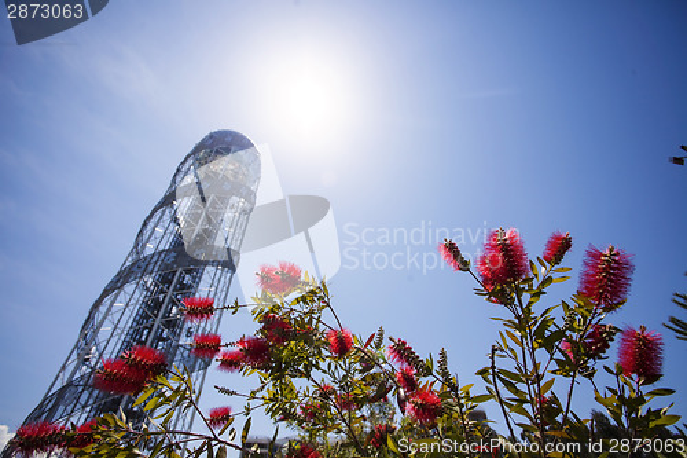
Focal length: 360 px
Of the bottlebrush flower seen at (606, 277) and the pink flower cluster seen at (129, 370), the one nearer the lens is the bottlebrush flower.
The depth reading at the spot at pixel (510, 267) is 44.8cm.
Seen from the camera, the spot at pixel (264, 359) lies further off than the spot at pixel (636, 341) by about 18.5cm.
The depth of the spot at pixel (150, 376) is 53.0cm.
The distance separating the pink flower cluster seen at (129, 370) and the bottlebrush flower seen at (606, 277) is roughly 64.8cm.
